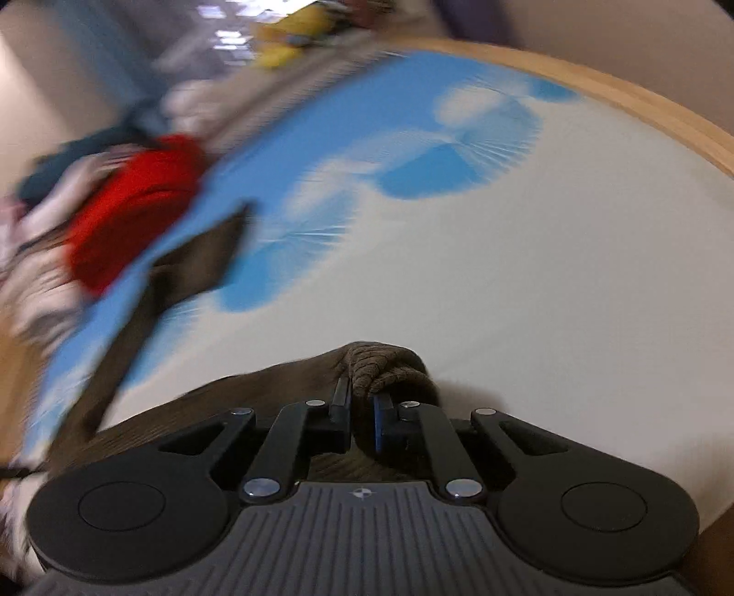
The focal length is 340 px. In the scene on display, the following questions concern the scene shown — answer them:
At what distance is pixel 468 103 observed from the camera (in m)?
0.465

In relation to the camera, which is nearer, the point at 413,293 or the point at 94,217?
the point at 413,293

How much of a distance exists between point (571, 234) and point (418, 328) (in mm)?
159

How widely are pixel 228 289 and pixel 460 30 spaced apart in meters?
1.061

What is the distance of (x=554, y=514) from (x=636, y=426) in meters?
0.177

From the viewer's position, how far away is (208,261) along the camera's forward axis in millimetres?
549

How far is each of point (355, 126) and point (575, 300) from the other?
581mm

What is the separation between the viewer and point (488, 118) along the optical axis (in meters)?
0.412

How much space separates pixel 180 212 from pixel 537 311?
97.2 centimetres

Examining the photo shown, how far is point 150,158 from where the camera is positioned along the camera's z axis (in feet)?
2.841

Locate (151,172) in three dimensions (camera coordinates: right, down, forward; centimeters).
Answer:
(-64.2, -41.2, 82.2)

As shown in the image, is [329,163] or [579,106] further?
[329,163]

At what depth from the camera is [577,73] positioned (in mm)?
321

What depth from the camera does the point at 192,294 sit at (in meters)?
0.548

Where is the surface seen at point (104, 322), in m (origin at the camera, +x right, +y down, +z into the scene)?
(-0.782, 0.038, 0.810)

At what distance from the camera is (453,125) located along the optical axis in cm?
44.6

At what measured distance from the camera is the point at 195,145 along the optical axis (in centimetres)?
114.5

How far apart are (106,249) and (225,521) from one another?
114.8 centimetres

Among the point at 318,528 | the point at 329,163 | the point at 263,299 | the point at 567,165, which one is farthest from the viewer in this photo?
the point at 329,163

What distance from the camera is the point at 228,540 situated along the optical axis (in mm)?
41

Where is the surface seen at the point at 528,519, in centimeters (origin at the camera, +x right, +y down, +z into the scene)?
(2.8, 3.6, 4.6)

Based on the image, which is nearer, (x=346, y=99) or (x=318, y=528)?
(x=318, y=528)

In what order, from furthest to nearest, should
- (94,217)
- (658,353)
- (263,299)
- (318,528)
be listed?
1. (94,217)
2. (263,299)
3. (658,353)
4. (318,528)
